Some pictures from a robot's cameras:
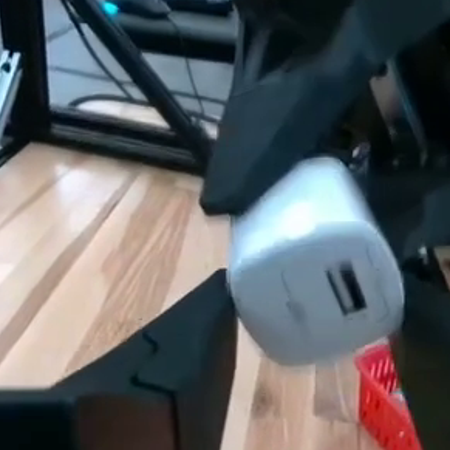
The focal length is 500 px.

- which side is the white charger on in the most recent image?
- right
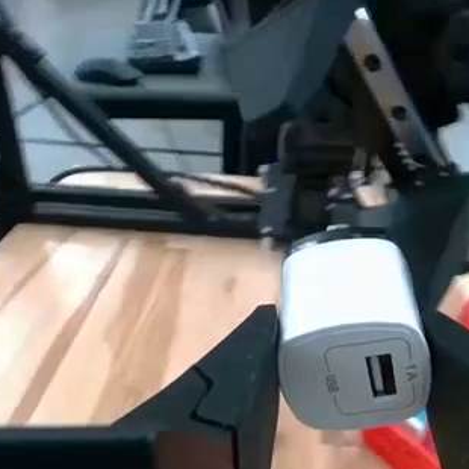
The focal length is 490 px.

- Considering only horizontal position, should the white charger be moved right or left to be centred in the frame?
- left
